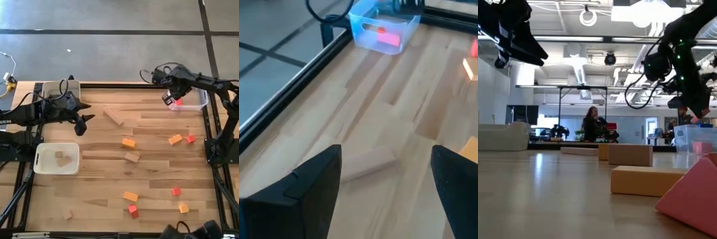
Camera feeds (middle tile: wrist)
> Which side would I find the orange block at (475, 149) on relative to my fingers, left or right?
right
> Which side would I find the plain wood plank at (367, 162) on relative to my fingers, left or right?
left
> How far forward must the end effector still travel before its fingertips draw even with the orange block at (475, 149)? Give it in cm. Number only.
19.1
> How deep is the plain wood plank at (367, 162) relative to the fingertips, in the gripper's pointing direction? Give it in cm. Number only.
19.0
